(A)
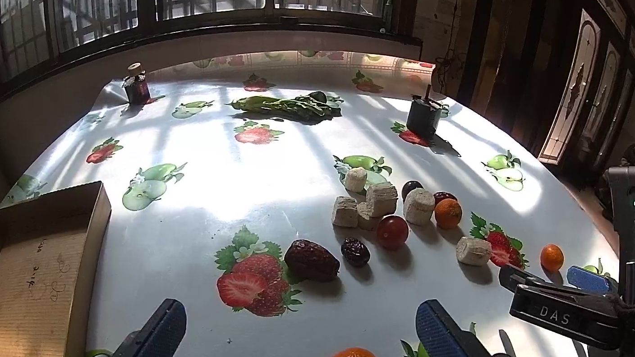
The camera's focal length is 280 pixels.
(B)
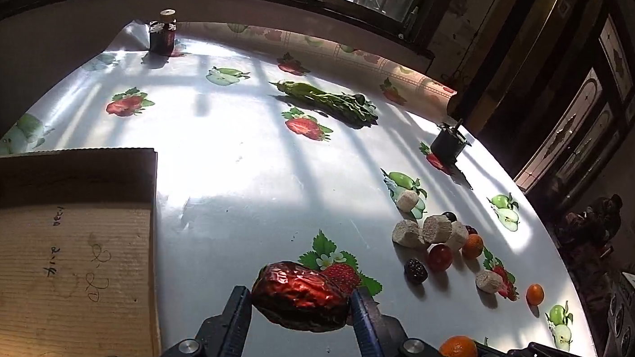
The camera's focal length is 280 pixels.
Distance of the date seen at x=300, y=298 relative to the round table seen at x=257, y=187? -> About 18.7 cm.
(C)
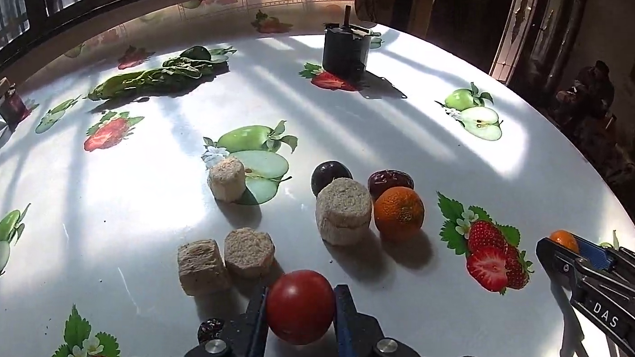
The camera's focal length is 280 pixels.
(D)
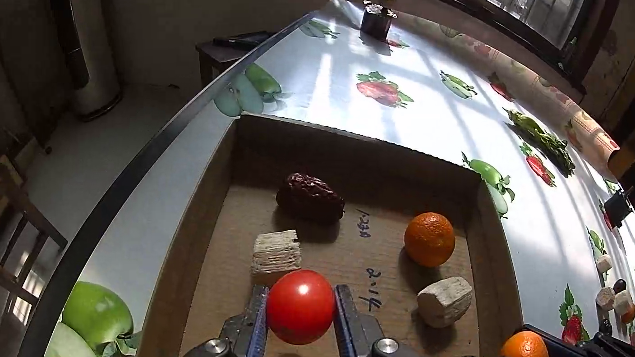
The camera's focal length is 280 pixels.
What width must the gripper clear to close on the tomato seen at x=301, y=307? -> About 2.6 cm.
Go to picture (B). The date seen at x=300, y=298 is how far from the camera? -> About 11.1 cm.
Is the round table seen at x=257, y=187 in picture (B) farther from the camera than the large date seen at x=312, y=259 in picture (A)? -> Yes.
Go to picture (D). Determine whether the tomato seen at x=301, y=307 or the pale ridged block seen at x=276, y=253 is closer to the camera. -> The tomato.
